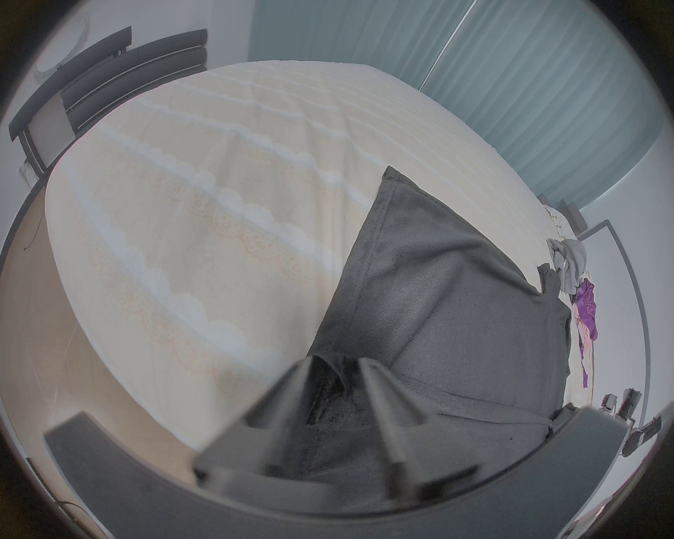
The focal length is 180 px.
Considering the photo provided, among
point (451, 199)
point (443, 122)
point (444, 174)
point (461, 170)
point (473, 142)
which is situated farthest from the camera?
point (473, 142)

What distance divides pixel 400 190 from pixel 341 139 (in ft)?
0.318

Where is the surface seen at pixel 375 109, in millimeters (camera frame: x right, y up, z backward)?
(76, 312, -279)

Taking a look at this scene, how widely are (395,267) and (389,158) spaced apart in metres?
0.159

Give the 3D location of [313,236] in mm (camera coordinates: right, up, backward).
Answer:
(-17, 24, -128)

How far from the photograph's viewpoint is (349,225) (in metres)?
0.142

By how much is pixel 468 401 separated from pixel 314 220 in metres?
0.189

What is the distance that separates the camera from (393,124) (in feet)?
0.876

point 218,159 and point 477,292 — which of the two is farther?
point 477,292

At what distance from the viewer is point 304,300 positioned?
0.110m

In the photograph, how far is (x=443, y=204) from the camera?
0.185 metres

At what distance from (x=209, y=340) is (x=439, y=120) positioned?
772 millimetres

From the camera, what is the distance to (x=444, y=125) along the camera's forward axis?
0.428m

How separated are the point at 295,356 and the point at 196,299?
6.7cm

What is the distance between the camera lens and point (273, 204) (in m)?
0.128

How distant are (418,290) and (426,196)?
0.115 meters

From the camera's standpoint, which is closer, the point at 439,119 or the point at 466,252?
the point at 466,252

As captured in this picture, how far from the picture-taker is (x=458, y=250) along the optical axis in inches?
6.32

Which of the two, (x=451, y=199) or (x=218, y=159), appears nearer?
(x=218, y=159)

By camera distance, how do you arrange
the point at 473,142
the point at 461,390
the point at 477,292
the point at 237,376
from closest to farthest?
the point at 237,376, the point at 461,390, the point at 477,292, the point at 473,142

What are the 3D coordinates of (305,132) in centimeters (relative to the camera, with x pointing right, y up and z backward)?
(-3.5, 15.8, -17.7)

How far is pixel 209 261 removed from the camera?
9.9cm

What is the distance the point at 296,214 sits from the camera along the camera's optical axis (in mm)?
131
